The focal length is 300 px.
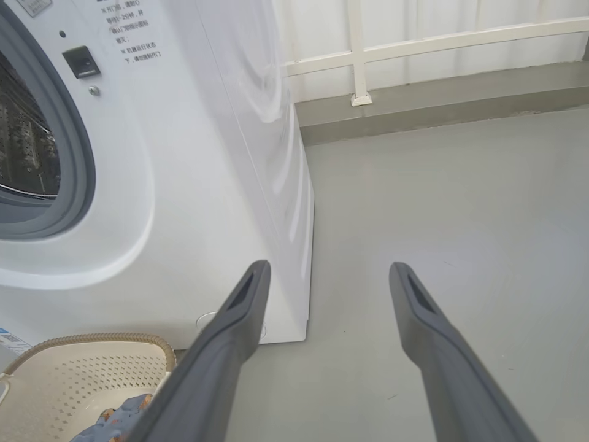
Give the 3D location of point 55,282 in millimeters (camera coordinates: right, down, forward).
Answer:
(-338, 87, 443)

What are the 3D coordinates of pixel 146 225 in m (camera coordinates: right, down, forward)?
(-0.164, 0.006, 0.348)

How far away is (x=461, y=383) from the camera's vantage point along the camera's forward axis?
0.058 m

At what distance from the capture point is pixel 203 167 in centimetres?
28.7

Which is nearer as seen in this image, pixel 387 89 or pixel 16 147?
pixel 16 147

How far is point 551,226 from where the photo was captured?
0.547 meters

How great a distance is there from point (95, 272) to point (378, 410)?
1.418 feet

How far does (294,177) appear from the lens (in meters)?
0.542

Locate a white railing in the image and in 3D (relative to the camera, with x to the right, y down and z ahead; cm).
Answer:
[450, 43], at (48.5, -55.5, 87.9)

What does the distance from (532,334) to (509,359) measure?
5.8cm

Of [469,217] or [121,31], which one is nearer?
[121,31]

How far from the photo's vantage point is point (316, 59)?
0.947 metres

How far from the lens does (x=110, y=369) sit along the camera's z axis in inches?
19.71

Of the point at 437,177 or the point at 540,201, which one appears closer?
the point at 540,201

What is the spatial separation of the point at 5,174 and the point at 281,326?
0.567 metres

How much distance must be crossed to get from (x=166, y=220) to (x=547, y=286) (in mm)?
590

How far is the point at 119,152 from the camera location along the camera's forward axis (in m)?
0.306

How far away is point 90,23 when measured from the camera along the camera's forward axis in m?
0.215
